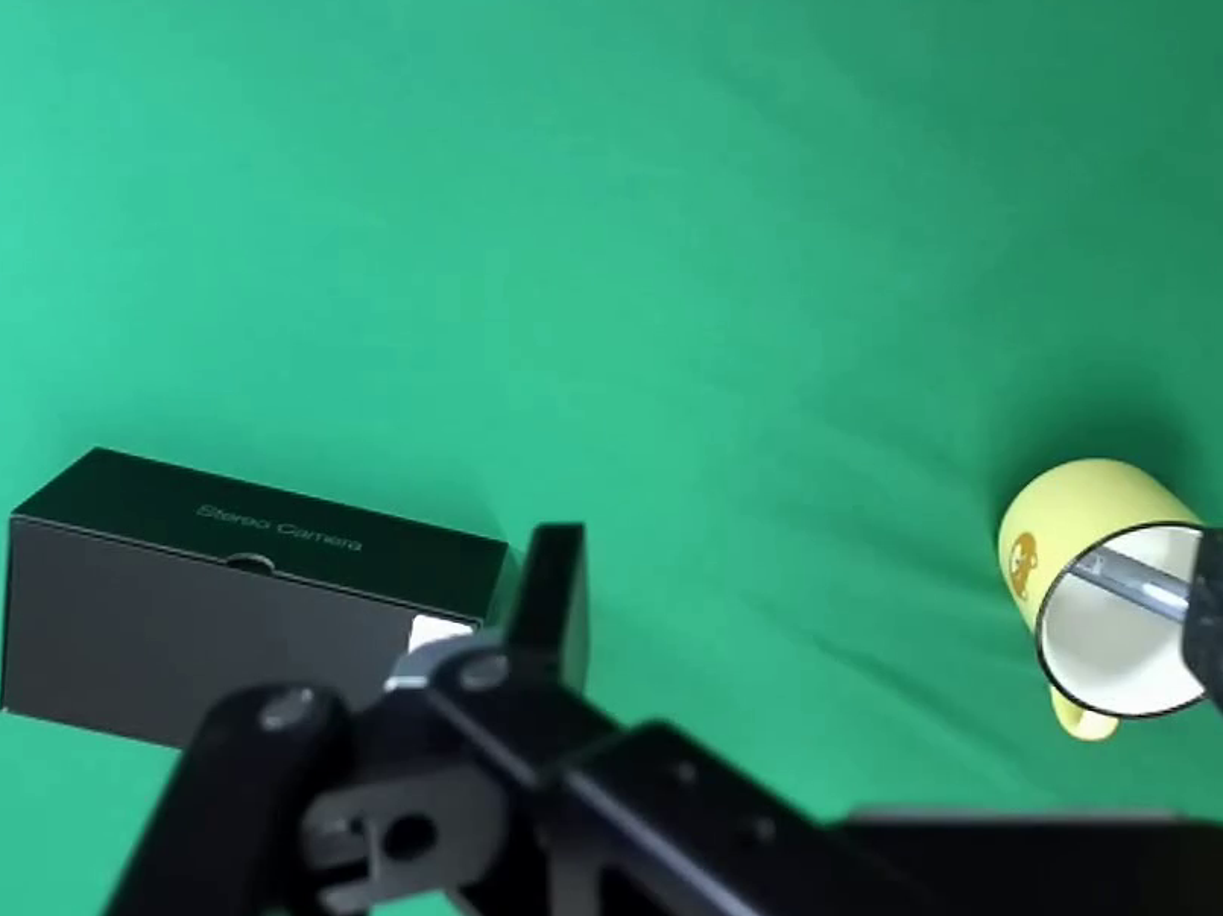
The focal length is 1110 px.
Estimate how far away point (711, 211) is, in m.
0.488
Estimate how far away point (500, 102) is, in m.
0.471
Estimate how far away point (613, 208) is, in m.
0.487
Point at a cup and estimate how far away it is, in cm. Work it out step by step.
Pixel: (1094, 505)
Endpoints: (1069, 463), (1163, 712)
Apparent size = sqrt((1163 - 1069)**2 + (712 - 463)**2) = 266 px
True size ~ 11.5 cm
Depth = focal length * true size / apparent size = 1110 * 11.5 / 266 = 48.0 cm
